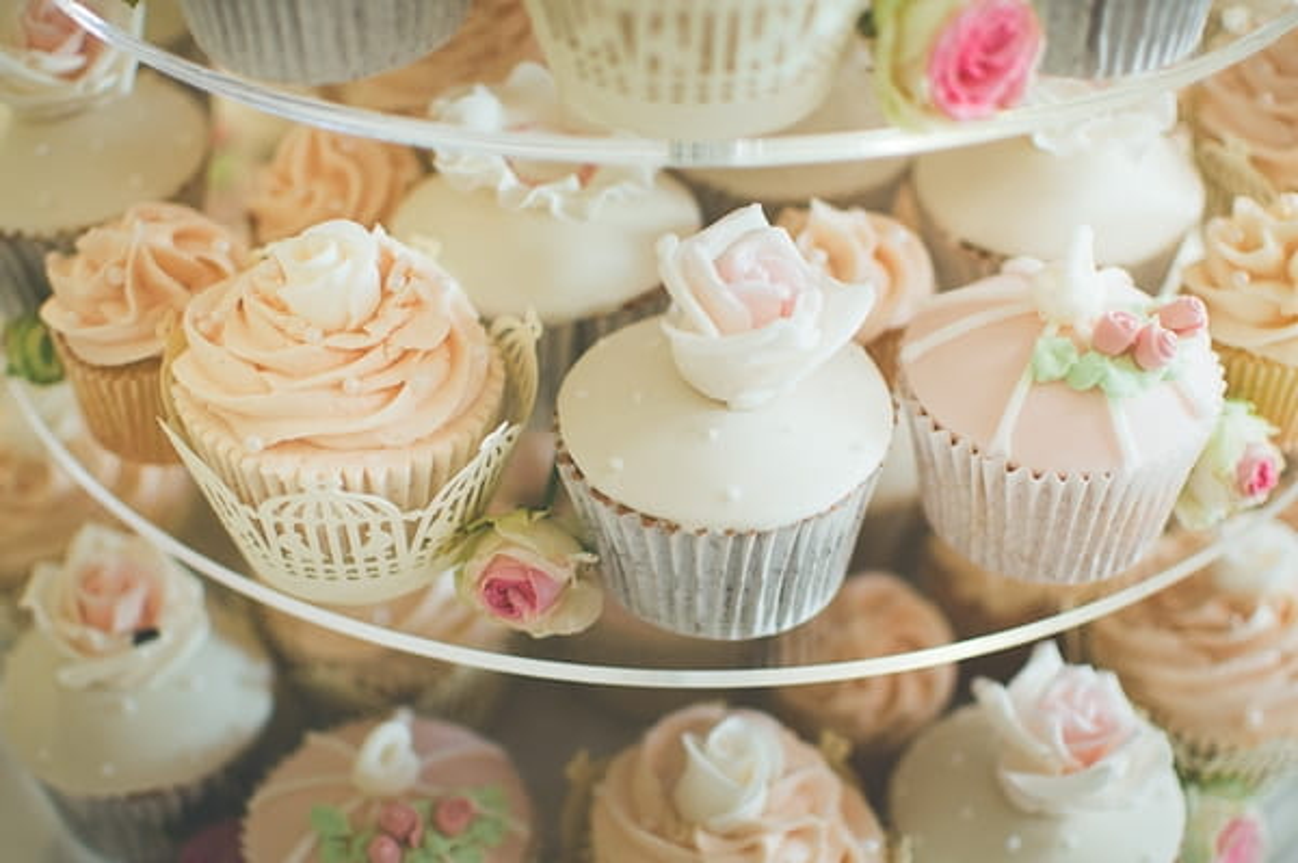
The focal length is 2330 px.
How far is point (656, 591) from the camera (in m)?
0.501
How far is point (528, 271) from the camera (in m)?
0.534
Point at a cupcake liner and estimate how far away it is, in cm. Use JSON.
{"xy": [719, 565], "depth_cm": 48.5}
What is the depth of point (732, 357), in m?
0.461
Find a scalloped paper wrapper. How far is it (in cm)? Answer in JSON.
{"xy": [360, 522], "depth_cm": 47.6}
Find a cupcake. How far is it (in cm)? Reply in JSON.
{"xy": [727, 435], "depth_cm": 47.4}
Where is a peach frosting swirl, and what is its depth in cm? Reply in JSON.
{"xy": [336, 344], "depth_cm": 46.8}
